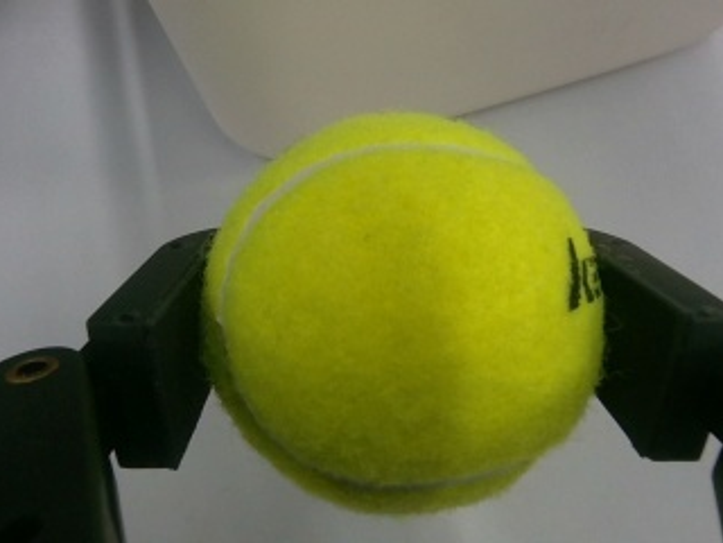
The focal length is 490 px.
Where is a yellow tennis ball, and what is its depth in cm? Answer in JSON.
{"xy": [405, 299], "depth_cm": 7.2}
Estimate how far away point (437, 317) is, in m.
0.072
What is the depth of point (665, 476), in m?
0.181
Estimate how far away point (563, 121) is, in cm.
22.3
